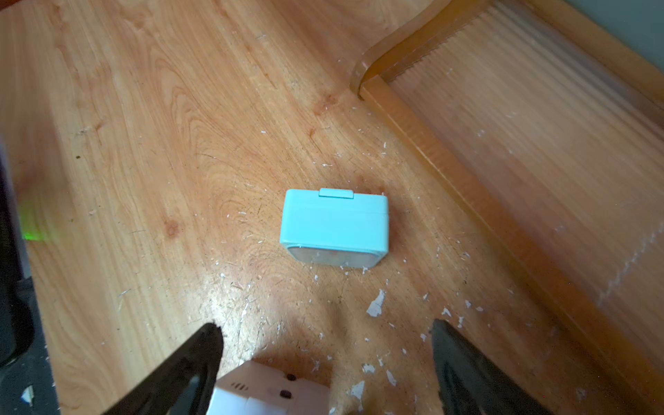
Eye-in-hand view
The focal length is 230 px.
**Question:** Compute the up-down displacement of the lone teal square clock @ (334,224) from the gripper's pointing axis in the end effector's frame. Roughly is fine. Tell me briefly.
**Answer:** Shift 0.02 metres up to line up.

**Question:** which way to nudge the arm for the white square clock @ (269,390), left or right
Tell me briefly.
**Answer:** Left, judging by the image.

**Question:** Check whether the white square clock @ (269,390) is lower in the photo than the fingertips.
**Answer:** Yes.

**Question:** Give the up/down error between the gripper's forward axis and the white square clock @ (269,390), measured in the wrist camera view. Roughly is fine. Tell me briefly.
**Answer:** Approximately 0.05 metres down.

